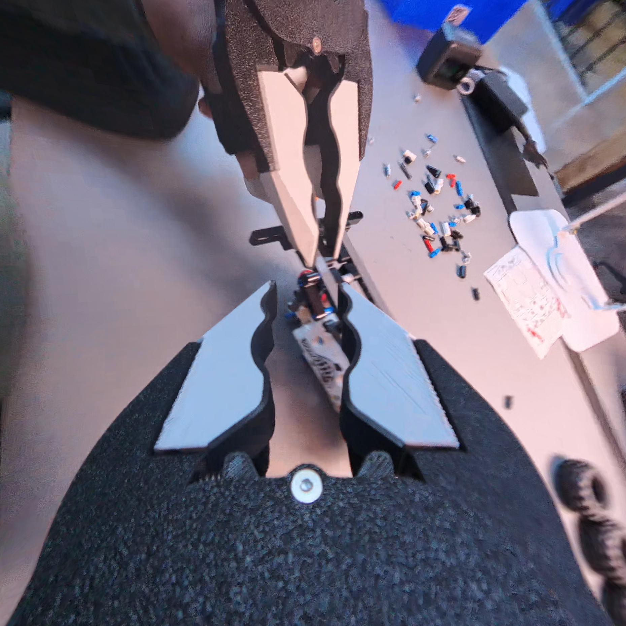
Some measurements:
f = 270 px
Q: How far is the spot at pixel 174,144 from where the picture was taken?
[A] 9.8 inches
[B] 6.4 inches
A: [A]
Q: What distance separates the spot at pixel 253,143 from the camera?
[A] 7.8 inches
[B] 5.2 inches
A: [B]
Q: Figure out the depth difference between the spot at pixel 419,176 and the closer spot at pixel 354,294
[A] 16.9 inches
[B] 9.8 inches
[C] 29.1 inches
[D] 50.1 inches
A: [B]
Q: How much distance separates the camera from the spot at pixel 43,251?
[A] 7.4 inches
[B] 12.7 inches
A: [A]
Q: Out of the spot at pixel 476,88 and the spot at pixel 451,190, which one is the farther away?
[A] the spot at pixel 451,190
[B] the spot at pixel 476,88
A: [B]
